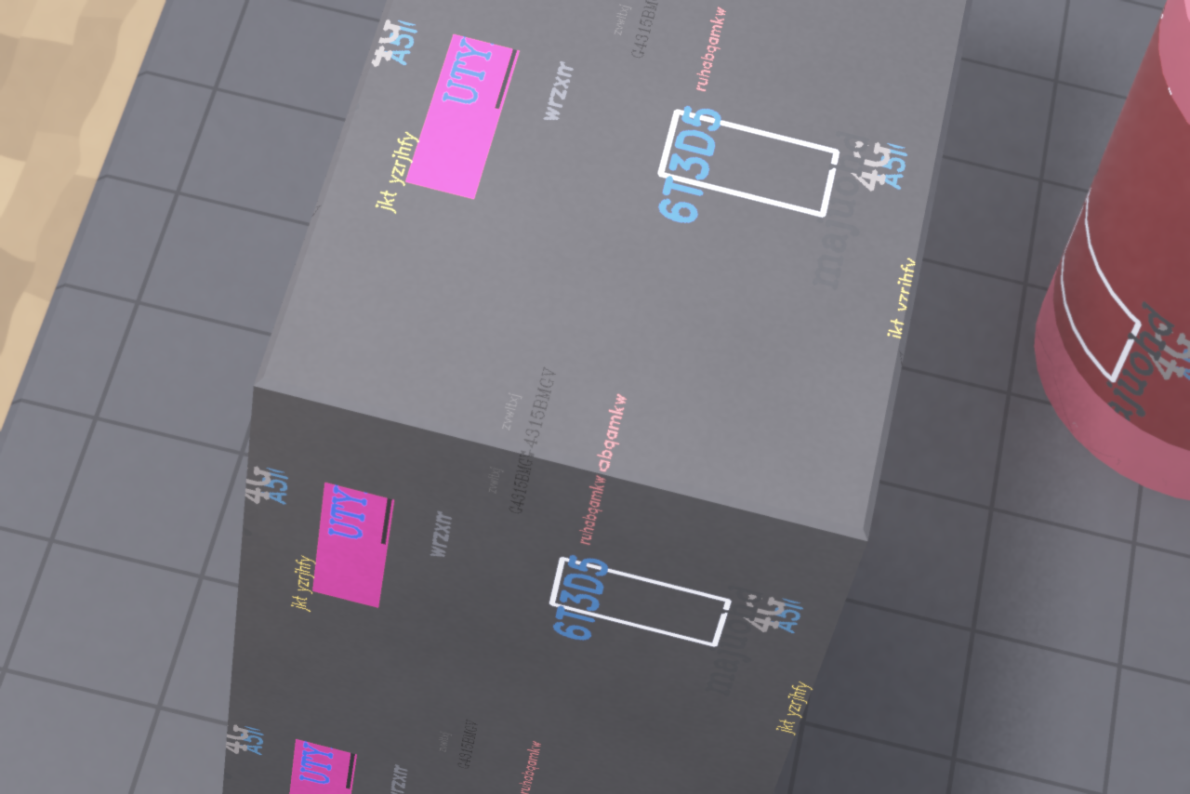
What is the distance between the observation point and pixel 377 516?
340 millimetres

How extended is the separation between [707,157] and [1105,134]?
12.45 inches

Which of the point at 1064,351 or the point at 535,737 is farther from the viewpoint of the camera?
the point at 1064,351

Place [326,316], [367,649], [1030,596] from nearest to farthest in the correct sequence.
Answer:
[326,316] → [367,649] → [1030,596]

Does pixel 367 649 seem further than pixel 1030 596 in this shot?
No

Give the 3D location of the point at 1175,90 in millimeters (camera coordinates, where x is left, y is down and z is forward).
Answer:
(-98, -52, 538)

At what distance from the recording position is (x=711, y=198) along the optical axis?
34.7cm

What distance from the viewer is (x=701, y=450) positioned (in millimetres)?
327

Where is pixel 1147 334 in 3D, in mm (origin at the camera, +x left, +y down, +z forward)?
(-100, -11, 572)

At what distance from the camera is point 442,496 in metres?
0.334

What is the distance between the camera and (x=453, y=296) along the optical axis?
1.097ft

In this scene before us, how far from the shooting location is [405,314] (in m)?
0.332

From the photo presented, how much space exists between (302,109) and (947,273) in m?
0.131

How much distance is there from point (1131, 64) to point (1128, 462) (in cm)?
10.5

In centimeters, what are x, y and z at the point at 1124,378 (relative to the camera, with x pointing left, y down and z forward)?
(-9.7, -0.3, 58.4)

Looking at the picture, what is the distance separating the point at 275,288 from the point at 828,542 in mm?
290

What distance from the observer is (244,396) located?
58.6 cm

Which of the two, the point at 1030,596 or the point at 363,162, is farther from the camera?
the point at 1030,596

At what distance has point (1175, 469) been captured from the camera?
1.949 ft

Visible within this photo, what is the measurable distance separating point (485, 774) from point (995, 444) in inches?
9.53

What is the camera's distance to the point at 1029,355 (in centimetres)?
61.5

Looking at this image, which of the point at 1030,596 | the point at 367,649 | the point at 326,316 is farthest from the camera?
the point at 1030,596

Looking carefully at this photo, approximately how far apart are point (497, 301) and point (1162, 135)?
0.785ft
